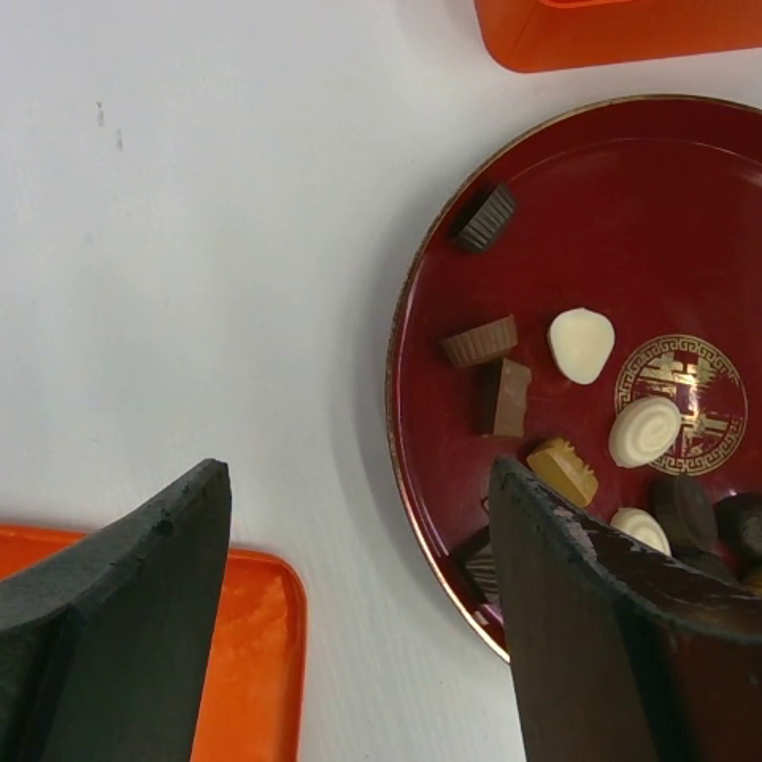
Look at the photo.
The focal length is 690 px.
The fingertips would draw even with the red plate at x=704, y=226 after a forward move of 21 cm.
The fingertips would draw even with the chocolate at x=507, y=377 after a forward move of 12 cm.
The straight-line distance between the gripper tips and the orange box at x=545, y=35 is 27 cm.
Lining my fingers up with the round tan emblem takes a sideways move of 16 cm to the right.
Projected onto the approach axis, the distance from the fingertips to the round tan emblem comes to 14 cm.
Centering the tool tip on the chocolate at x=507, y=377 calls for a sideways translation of 7 cm to the right.
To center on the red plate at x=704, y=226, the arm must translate right.
